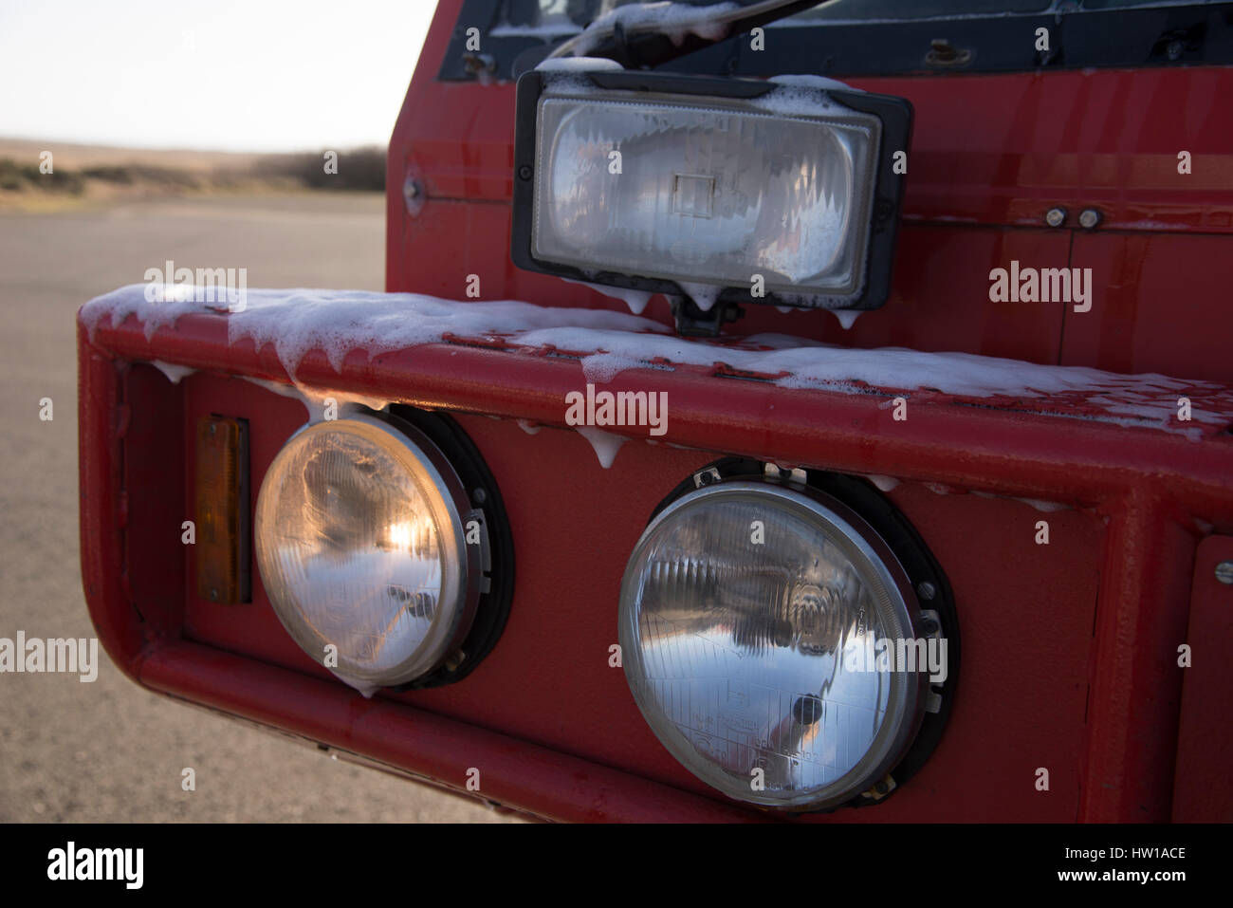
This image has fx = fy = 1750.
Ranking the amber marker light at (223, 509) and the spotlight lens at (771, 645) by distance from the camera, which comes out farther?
amber marker light
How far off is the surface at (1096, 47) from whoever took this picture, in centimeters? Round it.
98
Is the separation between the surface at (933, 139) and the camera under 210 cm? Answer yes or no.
yes
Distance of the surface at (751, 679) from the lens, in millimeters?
895
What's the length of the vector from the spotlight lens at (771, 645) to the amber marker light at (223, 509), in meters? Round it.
0.42
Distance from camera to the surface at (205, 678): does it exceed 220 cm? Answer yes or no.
no
